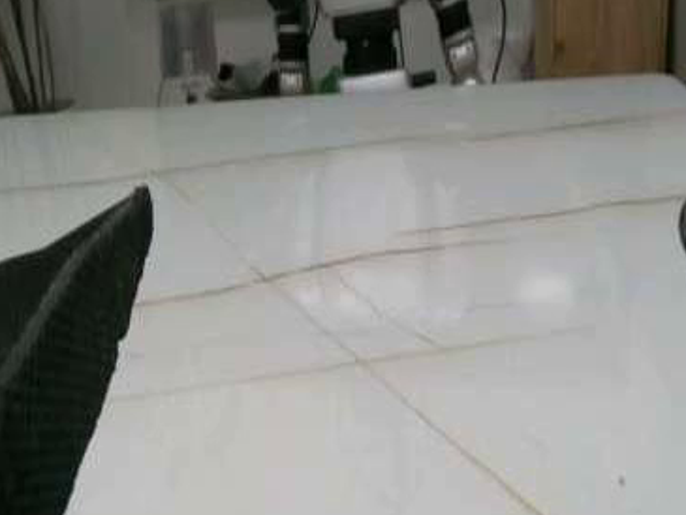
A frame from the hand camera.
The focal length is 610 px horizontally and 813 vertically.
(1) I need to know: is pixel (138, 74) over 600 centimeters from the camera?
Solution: no
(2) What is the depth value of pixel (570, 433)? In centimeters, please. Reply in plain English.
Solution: Looking through the camera, pixel (570, 433) is about 31.9 centimeters away.
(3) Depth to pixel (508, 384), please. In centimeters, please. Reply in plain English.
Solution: The camera is separated from pixel (508, 384) by 35.4 centimeters.
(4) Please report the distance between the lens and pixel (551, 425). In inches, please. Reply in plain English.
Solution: The camera is separated from pixel (551, 425) by 12.8 inches.
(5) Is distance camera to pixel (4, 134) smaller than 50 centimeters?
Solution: no
